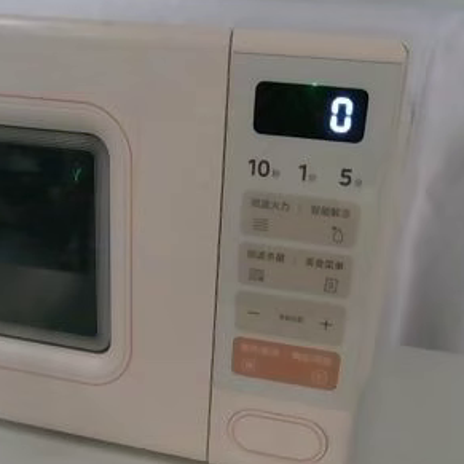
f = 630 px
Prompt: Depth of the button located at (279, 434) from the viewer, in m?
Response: About 0.359 m.

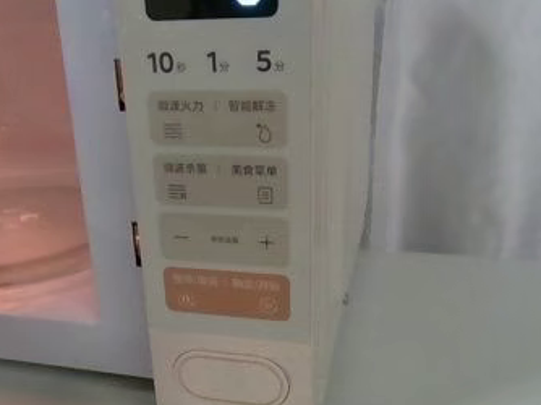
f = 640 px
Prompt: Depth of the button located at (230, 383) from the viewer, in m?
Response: About 0.310 m.

